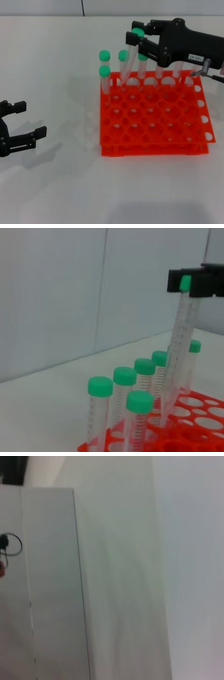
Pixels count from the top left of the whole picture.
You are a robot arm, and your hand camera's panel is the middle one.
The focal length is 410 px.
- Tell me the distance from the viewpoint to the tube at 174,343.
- 40.9 cm or so.
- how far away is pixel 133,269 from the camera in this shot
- Approximately 78.5 cm.
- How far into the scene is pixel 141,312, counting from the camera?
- It's about 84.9 cm away.
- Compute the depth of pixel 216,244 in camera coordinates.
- Somewhere near 98.5 cm.
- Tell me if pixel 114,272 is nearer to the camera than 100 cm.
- yes
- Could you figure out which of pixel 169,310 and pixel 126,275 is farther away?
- That would be pixel 169,310.
